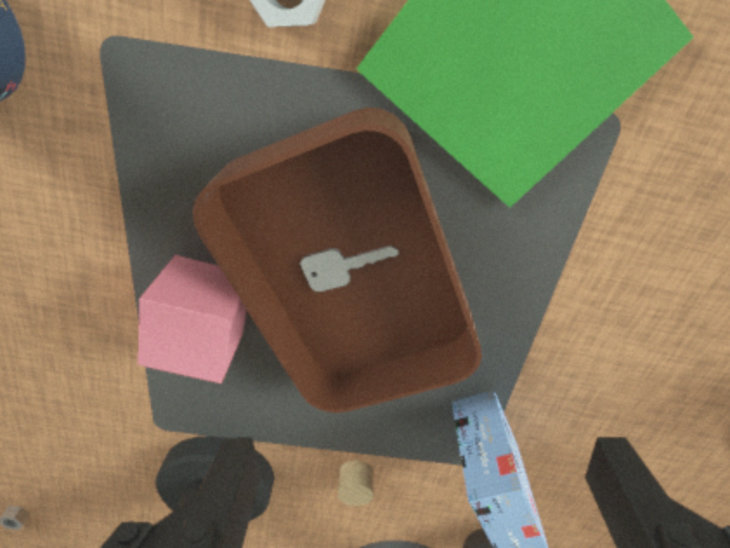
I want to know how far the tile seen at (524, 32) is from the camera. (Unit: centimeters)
20.1 centimeters
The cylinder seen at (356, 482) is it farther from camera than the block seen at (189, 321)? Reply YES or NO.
YES
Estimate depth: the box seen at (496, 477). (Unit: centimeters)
26.5 centimeters
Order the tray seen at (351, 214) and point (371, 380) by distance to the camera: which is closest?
The tray seen at (351, 214)
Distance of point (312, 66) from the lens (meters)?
0.217 meters
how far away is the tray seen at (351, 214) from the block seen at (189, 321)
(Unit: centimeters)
10.2 centimeters
